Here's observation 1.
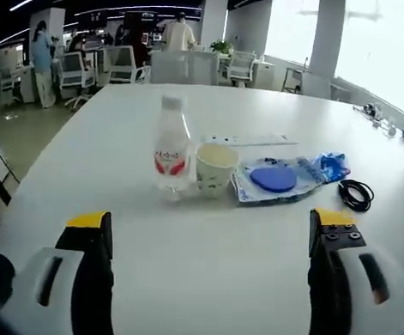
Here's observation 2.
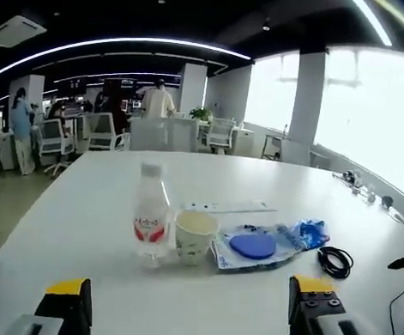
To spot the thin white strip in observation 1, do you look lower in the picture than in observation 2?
no
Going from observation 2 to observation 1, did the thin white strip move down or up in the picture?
up
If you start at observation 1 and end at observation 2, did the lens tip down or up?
up
